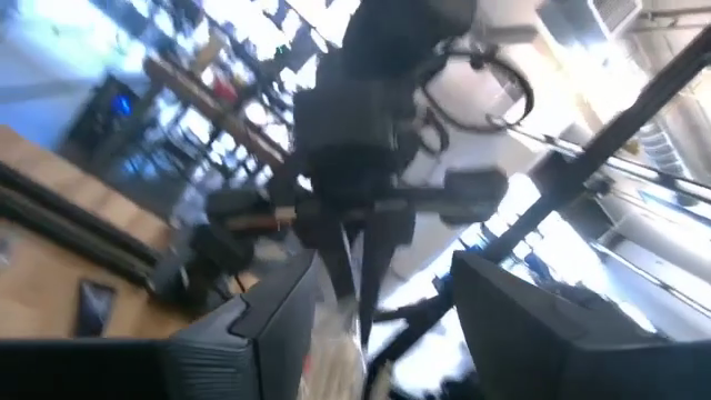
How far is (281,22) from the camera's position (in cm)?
360.6

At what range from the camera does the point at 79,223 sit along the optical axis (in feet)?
1.672

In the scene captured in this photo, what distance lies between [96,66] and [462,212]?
147.14 inches

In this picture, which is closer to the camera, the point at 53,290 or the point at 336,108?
the point at 336,108

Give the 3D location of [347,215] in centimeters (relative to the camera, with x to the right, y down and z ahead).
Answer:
(-0.6, 0.7, 21.5)

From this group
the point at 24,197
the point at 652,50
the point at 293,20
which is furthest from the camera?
the point at 293,20

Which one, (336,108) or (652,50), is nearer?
(336,108)

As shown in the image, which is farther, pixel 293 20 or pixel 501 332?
pixel 293 20

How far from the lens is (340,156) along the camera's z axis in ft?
0.703

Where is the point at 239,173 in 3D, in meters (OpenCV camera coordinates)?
(-0.889, -0.223, 2.704)

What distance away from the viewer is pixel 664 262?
4473mm

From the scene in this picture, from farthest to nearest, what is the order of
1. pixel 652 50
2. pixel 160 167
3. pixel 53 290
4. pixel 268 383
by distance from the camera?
pixel 652 50 > pixel 160 167 > pixel 53 290 > pixel 268 383

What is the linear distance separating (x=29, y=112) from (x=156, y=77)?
1038 mm

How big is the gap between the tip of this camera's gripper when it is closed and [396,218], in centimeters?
9.8

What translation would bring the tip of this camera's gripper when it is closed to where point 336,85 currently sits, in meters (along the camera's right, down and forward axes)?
(-0.021, -0.077, 0.068)

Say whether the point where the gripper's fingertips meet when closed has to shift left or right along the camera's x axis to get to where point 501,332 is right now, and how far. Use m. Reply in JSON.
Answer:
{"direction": "right", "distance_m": 0.021}

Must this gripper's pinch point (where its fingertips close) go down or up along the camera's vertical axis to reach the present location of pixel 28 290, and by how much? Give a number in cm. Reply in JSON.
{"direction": "down", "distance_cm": 7.9}

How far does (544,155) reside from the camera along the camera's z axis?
469.3cm

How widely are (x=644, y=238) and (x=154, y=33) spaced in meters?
6.167

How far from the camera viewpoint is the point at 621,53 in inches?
104.76

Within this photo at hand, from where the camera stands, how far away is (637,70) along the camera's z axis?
2.738m

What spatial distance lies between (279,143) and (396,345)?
4.643 ft

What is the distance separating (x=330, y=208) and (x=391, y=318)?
46.9 cm

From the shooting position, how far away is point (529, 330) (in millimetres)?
67

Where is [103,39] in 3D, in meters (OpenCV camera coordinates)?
(-2.419, -1.563, 3.393)

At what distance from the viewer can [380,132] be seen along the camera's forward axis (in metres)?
0.179

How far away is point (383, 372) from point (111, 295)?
45.8cm
